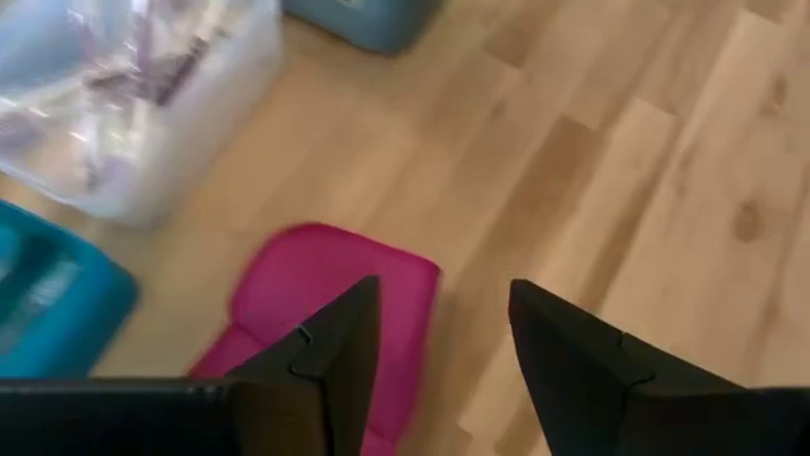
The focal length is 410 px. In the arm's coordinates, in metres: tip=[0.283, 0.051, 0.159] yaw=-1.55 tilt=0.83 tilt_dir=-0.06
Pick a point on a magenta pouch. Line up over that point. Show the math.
Magenta pouch: pixel (329, 285)
Spot straight below the gripper: (406, 373)
Gap right in the image ~ -0.045 m
Gap up in the image ~ 0.046 m
Image right, in the arm's axes = (cos(yaw), sin(yaw)) = (cos(-1.55), sin(-1.55)) = (0.021, -1.000)
Image up, in the arm's axes = (-sin(yaw), cos(yaw)) = (1.000, 0.021)
Move = gap right * image right + gap up * image up = -0.045 * (0.021, -1.000) + 0.046 * (1.000, 0.021) = (0.045, 0.046) m
Goal = tip + move = (0.283, 0.051) + (0.045, 0.046) = (0.328, 0.097) m
Distance to move = sqrt(0.045**2 + 0.046**2) = 0.064 m
Lined up to begin with (within 0.02 m)? 0.064 >= 0.02, so no
